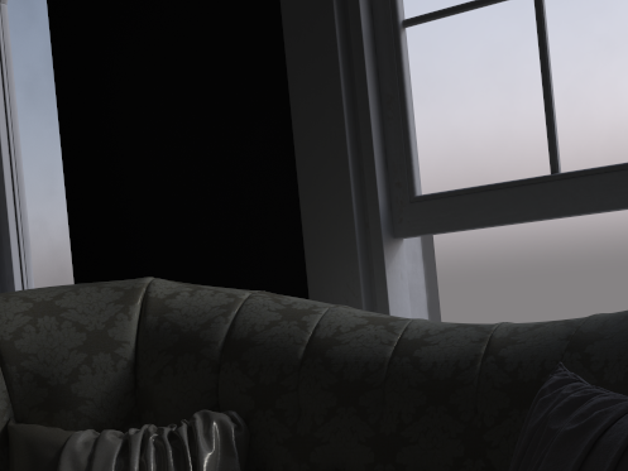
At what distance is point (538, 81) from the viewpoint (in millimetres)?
2705

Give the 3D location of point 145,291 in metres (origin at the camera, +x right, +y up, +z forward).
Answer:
(-0.39, -0.13, 2.63)

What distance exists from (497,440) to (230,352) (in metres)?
0.68

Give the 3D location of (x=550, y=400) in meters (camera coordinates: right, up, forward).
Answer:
(0.38, -0.27, 1.80)

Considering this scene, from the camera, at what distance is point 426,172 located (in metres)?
2.91

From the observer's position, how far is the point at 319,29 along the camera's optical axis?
2.98m

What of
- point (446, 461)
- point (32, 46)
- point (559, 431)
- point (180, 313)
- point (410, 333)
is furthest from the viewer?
point (32, 46)

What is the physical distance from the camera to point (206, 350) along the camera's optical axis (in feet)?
8.09

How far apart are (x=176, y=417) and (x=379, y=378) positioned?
50cm

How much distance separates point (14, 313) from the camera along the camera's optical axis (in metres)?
2.53

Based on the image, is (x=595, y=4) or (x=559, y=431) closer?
(x=559, y=431)

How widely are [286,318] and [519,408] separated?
2.10 feet

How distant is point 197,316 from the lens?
2.53 meters

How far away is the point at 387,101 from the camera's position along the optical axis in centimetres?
295

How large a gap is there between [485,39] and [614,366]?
112cm

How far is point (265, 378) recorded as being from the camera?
2.37 m

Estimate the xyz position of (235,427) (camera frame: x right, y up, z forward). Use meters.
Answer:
(-0.16, -0.40, 2.32)

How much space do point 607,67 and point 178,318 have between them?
3.74 ft

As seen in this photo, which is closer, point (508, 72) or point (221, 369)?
point (221, 369)

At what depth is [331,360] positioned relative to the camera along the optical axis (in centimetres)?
232

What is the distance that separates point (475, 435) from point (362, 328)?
16.2 inches

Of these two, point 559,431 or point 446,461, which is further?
point 446,461

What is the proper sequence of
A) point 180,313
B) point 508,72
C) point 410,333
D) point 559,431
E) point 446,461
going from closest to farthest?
point 559,431 < point 446,461 < point 410,333 < point 180,313 < point 508,72
